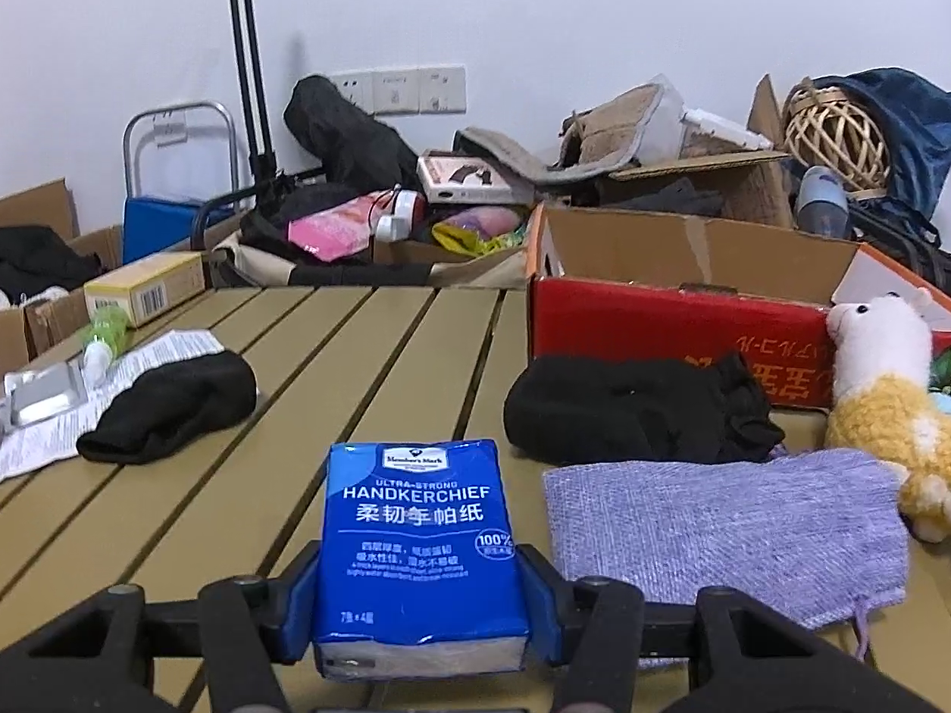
Query: How wide is the blue carton where the fingers would close on it?
[1] 1.9 inches [2] 0.9 inches
Result: 1
